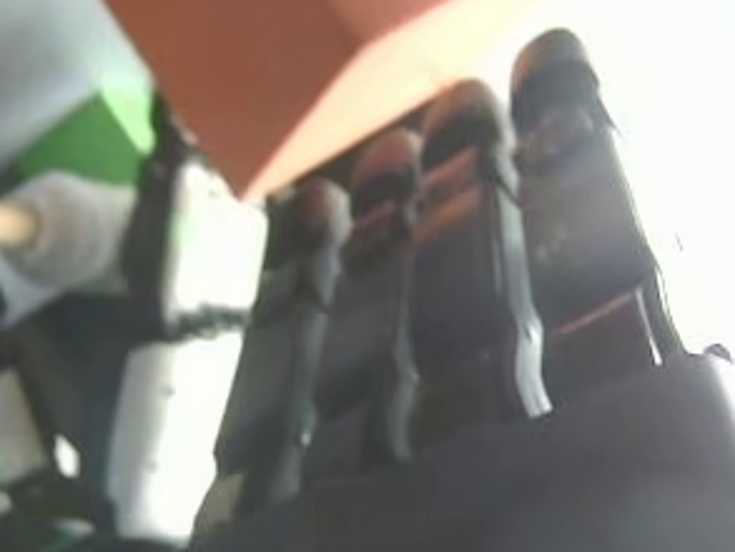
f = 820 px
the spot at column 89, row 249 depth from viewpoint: 32.6 cm.
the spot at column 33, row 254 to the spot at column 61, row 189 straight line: 2.9 cm.
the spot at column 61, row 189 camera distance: 32.3 cm.
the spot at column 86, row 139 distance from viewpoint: 41.5 cm.
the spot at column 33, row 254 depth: 31.2 cm.
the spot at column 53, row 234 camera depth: 31.4 cm.
